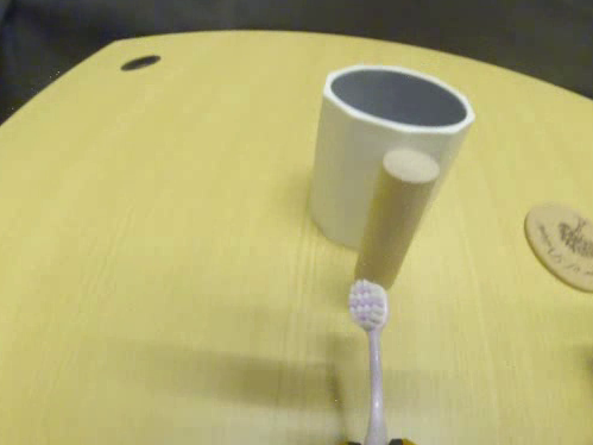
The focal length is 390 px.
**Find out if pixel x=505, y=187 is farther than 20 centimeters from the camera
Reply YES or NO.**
YES.

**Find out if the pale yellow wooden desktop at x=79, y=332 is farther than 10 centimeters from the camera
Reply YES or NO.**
YES.

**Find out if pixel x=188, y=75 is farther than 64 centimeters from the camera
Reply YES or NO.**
NO.

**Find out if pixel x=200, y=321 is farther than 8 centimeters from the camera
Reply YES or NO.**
YES.

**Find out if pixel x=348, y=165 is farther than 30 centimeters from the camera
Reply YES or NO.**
NO.

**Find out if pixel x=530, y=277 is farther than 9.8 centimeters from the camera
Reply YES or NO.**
YES.

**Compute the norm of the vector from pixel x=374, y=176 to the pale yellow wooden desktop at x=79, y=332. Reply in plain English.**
roughly 18.1 centimeters

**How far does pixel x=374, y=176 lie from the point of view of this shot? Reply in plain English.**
17.6 centimeters from the camera.

